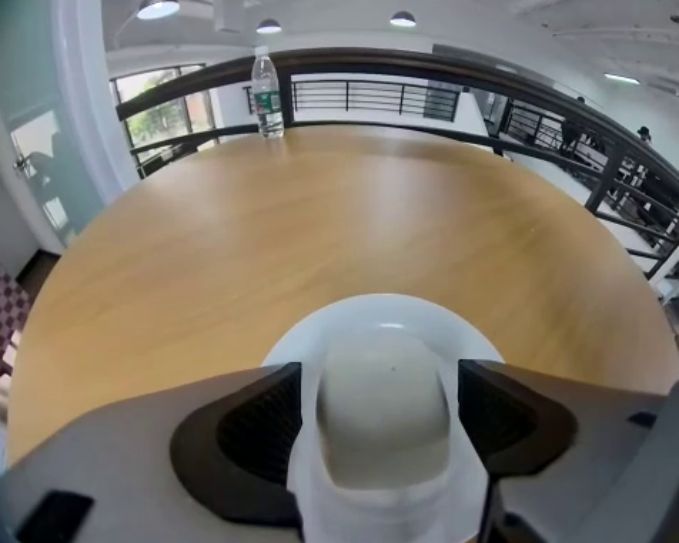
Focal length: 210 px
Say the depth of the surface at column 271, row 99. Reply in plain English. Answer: About 0.42 m.
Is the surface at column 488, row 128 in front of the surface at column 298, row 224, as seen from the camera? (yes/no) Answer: No.
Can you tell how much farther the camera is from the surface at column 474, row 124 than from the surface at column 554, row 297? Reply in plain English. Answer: Just about 3.96 m.
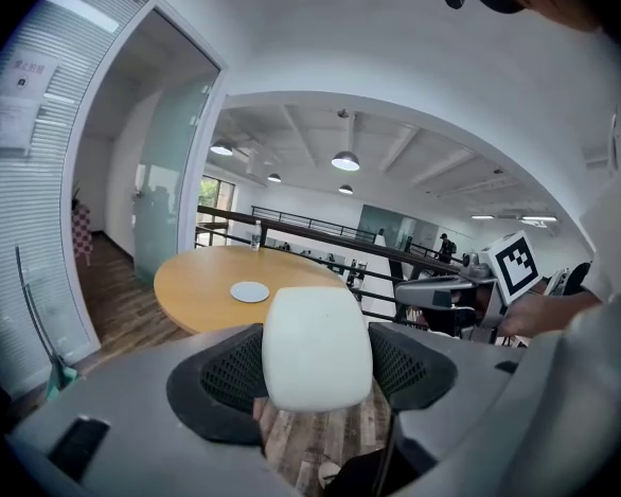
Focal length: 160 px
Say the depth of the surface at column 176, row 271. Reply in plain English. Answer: About 0.59 m.
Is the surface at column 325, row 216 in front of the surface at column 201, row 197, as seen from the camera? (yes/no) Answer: No.
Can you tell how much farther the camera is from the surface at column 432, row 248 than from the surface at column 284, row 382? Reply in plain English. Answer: Just about 6.13 m.
